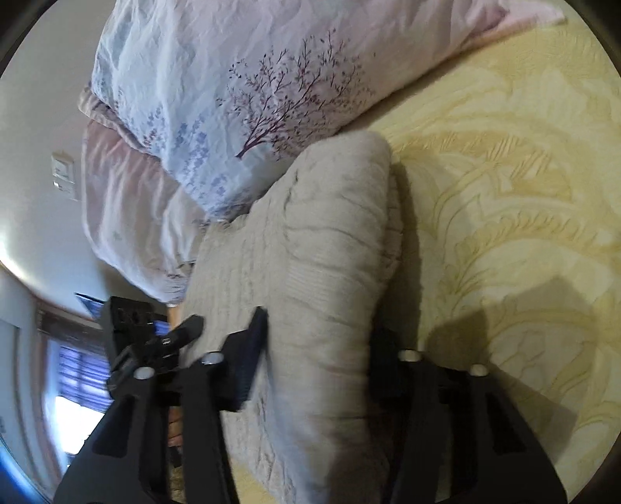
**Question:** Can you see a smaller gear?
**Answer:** No.

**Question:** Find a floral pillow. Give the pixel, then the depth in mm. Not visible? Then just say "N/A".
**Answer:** (241, 96), 151 mm

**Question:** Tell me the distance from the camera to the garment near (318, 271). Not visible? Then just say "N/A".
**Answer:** 91 mm.

